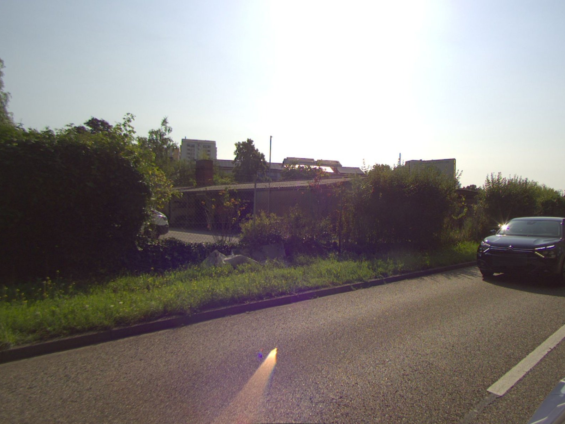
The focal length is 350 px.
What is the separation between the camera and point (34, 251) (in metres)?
6.13

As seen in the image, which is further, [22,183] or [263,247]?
[263,247]

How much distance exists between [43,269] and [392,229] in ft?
32.8

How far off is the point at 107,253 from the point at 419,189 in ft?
33.2

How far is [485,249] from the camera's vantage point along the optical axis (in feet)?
28.4

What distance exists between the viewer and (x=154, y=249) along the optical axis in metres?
7.42

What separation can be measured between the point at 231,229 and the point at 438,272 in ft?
18.5

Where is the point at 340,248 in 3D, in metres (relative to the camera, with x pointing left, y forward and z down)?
(-1.81, 10.73, 1.07)

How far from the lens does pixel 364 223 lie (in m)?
11.4

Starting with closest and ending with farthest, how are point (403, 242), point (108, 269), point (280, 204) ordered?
point (108, 269) → point (403, 242) → point (280, 204)

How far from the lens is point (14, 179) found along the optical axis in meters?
5.92

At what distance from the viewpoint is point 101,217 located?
691 centimetres

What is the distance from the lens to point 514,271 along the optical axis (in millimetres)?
7875

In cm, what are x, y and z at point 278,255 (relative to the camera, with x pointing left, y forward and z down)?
(8, 915, 110)

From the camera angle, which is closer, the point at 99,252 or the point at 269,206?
the point at 99,252

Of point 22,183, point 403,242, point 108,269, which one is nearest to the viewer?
point 22,183

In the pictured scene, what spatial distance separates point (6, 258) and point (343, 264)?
251 inches

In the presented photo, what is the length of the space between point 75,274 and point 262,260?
3907mm

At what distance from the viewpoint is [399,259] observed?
9.14m

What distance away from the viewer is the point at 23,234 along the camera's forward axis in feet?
20.0

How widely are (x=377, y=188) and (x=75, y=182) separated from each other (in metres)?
8.71

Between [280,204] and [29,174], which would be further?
[280,204]

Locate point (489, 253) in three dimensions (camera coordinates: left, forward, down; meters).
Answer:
(-4.94, 8.23, 0.96)
